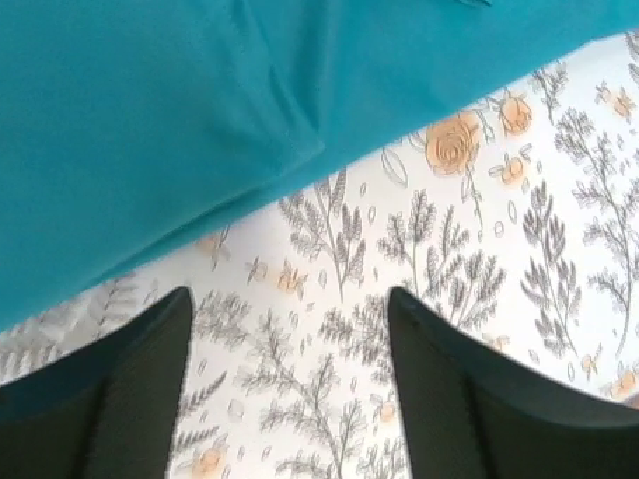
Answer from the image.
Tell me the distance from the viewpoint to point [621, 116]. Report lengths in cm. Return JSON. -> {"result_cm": 29.9}
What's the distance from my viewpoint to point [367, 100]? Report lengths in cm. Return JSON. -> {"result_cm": 23.4}
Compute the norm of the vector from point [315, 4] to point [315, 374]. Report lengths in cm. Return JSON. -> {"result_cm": 16.7}
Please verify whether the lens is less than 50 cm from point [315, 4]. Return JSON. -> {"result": true}
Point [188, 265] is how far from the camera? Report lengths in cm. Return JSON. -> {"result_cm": 23.1}
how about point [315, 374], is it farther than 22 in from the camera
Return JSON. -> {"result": false}
